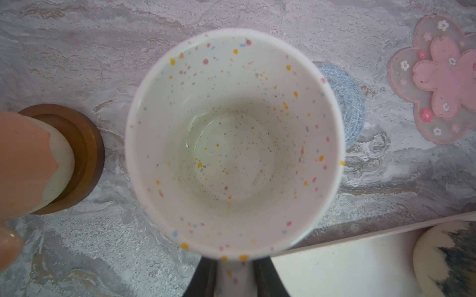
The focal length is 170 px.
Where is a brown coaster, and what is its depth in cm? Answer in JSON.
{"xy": [70, 122], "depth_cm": 18.2}
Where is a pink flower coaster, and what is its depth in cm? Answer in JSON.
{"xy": [432, 73], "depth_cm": 20.8}
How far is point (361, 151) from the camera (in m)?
0.20
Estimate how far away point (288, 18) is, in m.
0.21
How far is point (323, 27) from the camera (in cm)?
21.1
